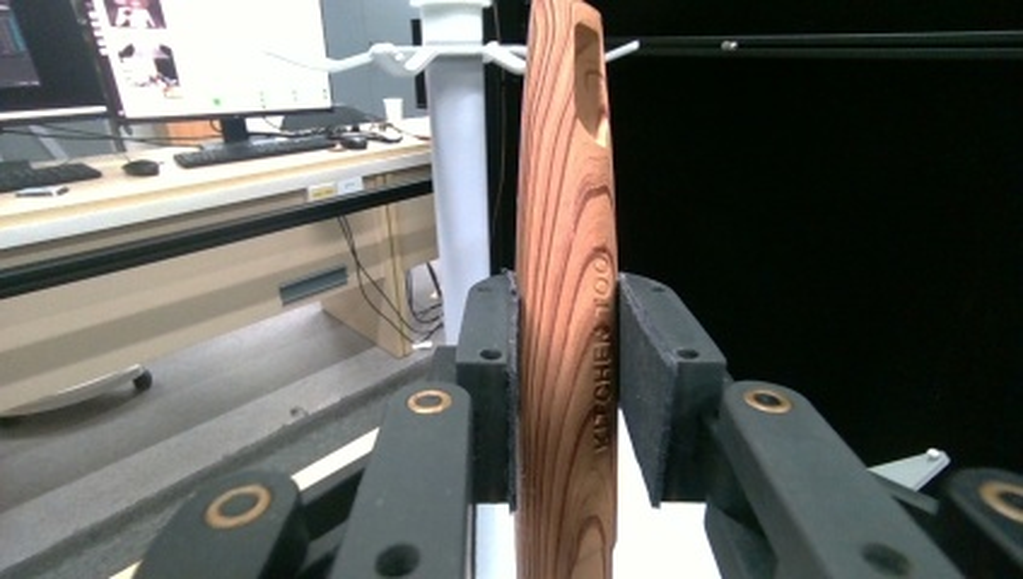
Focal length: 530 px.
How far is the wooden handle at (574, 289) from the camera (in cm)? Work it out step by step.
Physical span: about 1.9 cm
Opposite edges: (519, 289), (614, 289)
Span in pixels = 614 - 519 = 95 px
Distance from the camera = focal length * physical span / span in pixels = 530 * 1.9 / 95 = 10.6 cm
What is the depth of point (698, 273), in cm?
130.9
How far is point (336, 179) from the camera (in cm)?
160.5
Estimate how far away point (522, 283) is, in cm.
10.6
